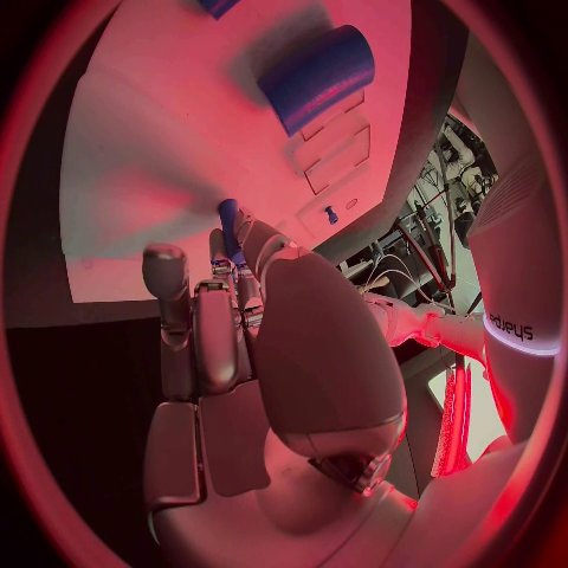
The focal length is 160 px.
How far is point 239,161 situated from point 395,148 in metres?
0.211

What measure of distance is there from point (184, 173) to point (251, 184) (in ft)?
0.196

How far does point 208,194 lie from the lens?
0.398 feet

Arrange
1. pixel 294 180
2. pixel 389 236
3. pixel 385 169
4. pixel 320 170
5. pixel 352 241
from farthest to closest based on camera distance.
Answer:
pixel 389 236 > pixel 352 241 > pixel 385 169 > pixel 294 180 > pixel 320 170

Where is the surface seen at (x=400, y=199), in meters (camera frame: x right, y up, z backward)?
(0.324, 0.180, -0.333)

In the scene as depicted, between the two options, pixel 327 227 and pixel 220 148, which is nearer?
pixel 220 148

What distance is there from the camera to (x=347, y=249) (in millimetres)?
534

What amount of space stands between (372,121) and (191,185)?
17.3cm

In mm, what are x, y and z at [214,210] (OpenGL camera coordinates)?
(-62, 56, -139)

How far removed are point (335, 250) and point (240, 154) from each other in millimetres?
417

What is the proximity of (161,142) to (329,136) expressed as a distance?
11.8cm

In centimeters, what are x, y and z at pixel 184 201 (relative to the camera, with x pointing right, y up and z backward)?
(-8.0, 5.5, -11.3)

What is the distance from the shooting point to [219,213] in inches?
5.37

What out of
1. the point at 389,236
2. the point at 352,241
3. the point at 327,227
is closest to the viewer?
the point at 327,227

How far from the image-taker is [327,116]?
0.088m

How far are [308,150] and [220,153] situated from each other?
6.9 centimetres

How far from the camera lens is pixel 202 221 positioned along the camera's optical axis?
14.4 centimetres

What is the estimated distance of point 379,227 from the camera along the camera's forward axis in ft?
1.603

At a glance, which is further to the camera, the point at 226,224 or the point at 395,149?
the point at 395,149

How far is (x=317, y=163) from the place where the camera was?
0.380ft

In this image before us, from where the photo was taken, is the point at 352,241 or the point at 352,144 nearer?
the point at 352,144

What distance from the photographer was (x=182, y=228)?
13.7cm

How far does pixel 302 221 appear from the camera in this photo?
226 mm
